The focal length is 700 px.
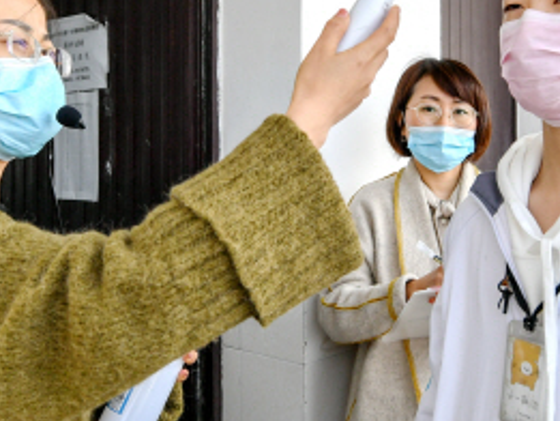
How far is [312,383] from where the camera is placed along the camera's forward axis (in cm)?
184

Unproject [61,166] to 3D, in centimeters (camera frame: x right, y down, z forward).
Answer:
(-75, -16, 263)

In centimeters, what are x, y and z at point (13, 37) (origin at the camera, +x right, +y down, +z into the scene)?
(-40, -27, 115)

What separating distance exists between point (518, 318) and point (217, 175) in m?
0.57

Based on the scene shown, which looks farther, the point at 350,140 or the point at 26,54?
the point at 350,140

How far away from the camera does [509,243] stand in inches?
42.3

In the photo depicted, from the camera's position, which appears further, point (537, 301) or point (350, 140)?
point (350, 140)

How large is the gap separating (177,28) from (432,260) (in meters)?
0.98

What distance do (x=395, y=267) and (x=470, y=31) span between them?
1428 millimetres

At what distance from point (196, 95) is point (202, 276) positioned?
1390 millimetres

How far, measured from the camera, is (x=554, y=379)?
949 mm

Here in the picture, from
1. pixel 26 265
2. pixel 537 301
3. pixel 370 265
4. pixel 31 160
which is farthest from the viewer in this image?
pixel 31 160

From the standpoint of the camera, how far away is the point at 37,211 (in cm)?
278

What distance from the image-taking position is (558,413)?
3.13 ft

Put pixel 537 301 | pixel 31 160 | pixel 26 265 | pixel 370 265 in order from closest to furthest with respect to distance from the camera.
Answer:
1. pixel 26 265
2. pixel 537 301
3. pixel 370 265
4. pixel 31 160

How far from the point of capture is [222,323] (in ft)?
2.32

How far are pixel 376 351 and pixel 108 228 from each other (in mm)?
1042

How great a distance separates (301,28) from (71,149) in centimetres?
112

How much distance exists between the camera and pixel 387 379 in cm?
178

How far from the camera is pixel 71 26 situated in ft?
8.23

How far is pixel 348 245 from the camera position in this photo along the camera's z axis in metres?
0.74

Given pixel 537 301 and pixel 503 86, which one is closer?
pixel 537 301

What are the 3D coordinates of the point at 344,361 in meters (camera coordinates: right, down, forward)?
(0.18, 0.42, 1.94)
